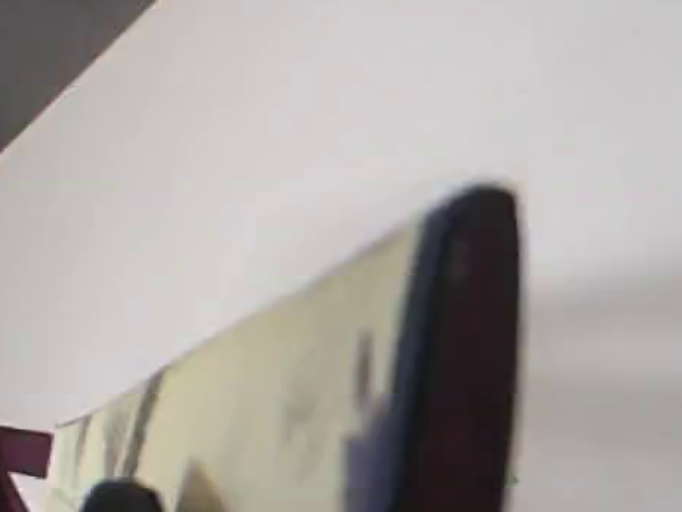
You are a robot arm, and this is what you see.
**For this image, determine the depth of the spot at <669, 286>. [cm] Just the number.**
31.5

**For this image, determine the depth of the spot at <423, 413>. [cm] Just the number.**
7.3

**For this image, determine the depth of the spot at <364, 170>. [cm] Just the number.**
41.3

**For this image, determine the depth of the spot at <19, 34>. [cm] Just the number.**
91.2

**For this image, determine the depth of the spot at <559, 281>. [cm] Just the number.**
34.0

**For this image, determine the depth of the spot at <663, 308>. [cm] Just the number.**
31.4

